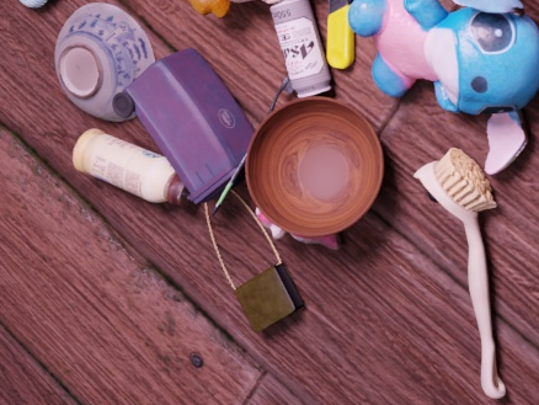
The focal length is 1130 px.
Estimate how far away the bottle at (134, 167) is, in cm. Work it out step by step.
Edge pixels: (75, 143), (183, 190)
Physical span across the view ~ 14.4 cm
Span in pixels = sqrt((183 - 75)**2 + (190 - 143)**2) = 118 px
Depth = focal length * physical span / span in pixels = 1130 * 14.4 / 118 = 137.9 cm
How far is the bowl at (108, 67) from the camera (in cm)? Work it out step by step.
Edge pixels: (105, 3), (105, 121)
Physical span across the view ~ 14.3 cm
Span in pixels = 121 - 3 = 118 px
Depth = focal length * physical span / span in pixels = 1130 * 14.3 / 118 = 136.9 cm
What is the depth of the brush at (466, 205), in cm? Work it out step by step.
Edge pixels: (432, 162), (505, 396)
Physical span across the view ~ 25.2 cm
Span in pixels = sqrt((505 - 432)**2 + (396 - 162)**2) = 245 px
Depth = focal length * physical span / span in pixels = 1130 * 25.2 / 245 = 116.2 cm
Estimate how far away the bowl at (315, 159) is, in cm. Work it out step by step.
Edge pixels: (316, 96), (316, 238)
Physical span across the view ~ 15.2 cm
Span in pixels = 238 - 96 = 142 px
Depth = focal length * physical span / span in pixels = 1130 * 15.2 / 142 = 121.0 cm
